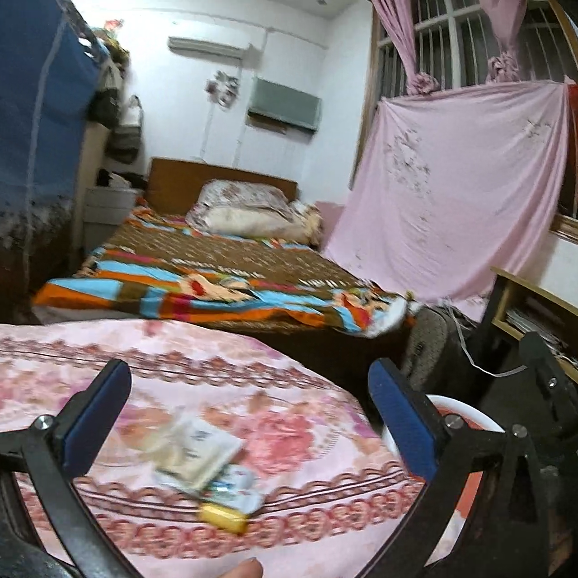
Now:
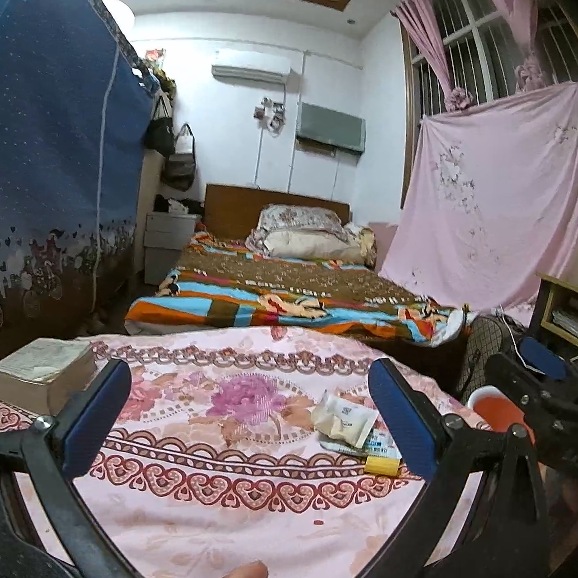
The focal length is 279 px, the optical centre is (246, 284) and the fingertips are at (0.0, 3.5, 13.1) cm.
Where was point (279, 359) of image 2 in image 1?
[141, 360]
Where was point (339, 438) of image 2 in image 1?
[175, 474]
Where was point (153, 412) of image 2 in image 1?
[1, 415]
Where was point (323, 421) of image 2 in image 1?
[158, 449]
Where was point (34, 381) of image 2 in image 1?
out of view
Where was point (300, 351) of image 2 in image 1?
[168, 352]
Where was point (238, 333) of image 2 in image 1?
[110, 327]
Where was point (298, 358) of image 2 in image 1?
[162, 361]
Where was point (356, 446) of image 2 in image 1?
[195, 486]
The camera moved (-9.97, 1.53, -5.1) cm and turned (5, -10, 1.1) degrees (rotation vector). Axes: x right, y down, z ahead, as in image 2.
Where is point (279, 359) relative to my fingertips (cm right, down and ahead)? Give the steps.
Match in image 1: (141, 360)
Lens distortion: too large to triangulate
Estimated depth ~ 32.7 cm
Right of the camera ~ 3.9 cm
Down from the camera ~ 9.0 cm
From the fingertips = (right, down, depth) - fingertips = (3.9, 9.0, 32.7) - (0.0, 3.5, 13.1) = (3.9, 5.5, 19.6) cm
Between the fingers? no
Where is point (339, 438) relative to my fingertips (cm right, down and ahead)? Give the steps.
Match in image 1: (175, 474)
Lens distortion: too large to triangulate
Estimated depth ~ 20.3 cm
Right of the camera ~ 7.9 cm
Down from the camera ~ 13.3 cm
From the fingertips = (right, down, depth) - fingertips = (7.9, 13.3, 20.3) - (0.0, 3.5, 13.1) = (7.9, 9.8, 7.2) cm
Between the fingers? no
